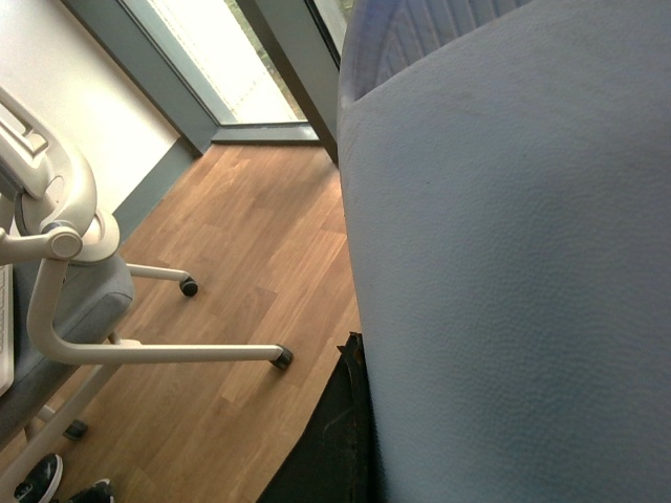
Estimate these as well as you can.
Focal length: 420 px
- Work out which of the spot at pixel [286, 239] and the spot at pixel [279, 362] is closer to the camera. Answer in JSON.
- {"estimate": "spot at pixel [279, 362]"}
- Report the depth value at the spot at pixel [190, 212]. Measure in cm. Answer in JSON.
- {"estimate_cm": 157.6}
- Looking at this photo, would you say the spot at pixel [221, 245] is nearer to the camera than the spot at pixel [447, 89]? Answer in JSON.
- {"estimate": false}
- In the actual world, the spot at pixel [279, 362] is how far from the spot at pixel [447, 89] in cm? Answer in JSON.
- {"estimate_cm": 90.5}
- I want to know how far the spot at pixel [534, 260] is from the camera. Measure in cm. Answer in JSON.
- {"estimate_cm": 6.5}
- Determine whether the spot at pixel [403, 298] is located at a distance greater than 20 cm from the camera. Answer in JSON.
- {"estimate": false}
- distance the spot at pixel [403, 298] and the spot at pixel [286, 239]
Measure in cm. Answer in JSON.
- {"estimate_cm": 115.0}
